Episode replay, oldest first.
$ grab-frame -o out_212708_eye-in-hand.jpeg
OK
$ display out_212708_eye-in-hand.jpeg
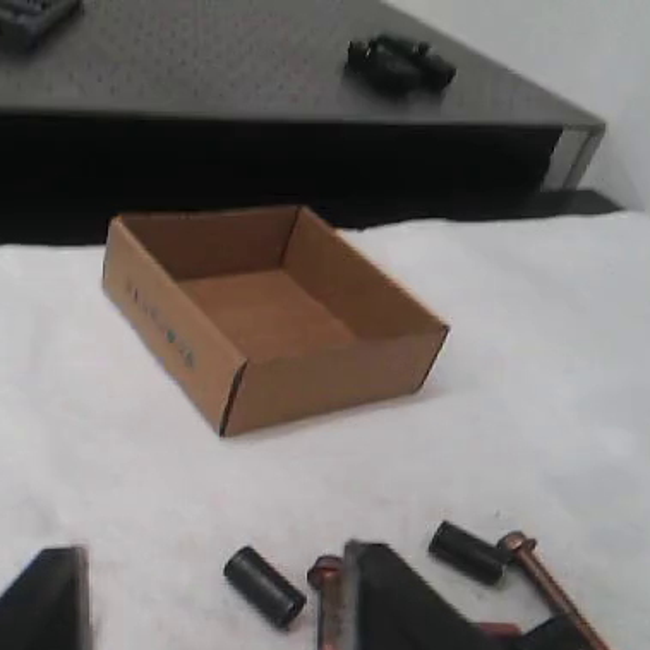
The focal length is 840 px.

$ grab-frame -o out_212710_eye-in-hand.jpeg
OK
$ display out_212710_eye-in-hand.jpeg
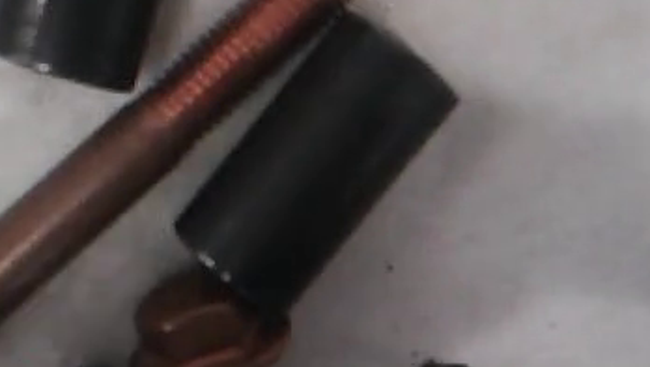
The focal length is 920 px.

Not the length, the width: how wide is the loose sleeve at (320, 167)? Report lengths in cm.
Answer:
Approx. 2 cm
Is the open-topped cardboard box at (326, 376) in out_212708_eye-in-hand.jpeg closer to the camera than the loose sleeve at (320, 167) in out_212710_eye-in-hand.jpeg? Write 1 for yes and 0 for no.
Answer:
0
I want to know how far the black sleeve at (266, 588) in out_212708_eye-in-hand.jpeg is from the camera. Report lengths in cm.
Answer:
Approx. 35 cm
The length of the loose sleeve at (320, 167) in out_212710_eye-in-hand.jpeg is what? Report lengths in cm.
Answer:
Approx. 3 cm
